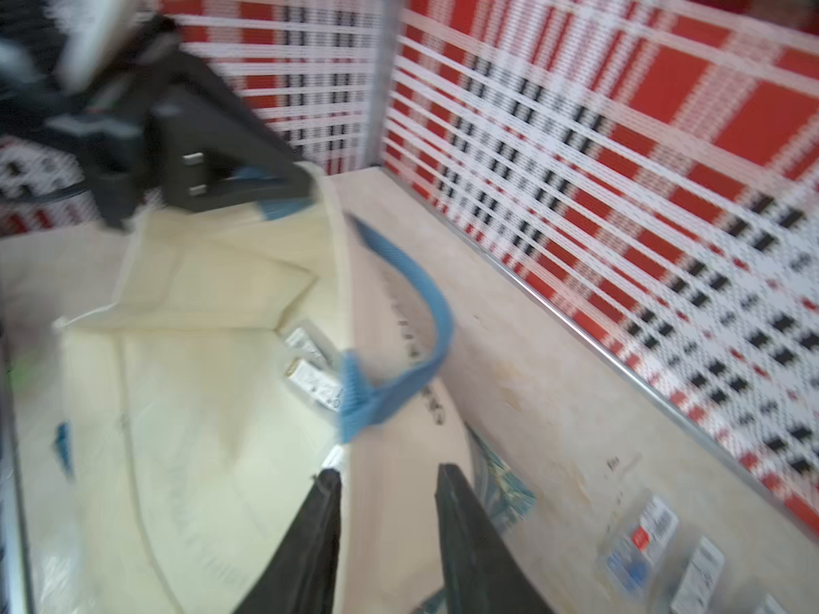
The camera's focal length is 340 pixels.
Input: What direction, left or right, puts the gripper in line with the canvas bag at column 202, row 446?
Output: Left.
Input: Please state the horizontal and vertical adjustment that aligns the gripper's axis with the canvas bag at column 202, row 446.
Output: 16.5 cm to the left and 15.9 cm down.
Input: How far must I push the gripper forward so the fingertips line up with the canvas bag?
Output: Roughly 16.1 cm.
